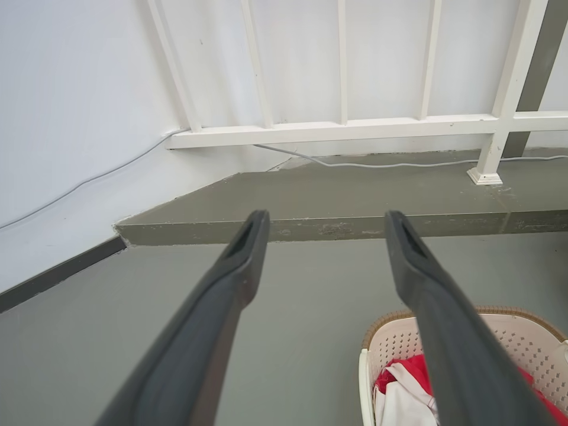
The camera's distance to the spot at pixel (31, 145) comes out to 0.628 m.
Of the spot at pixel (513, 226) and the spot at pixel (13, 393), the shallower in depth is the spot at pixel (13, 393).
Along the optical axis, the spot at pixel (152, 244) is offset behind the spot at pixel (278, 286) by 0.177 m.
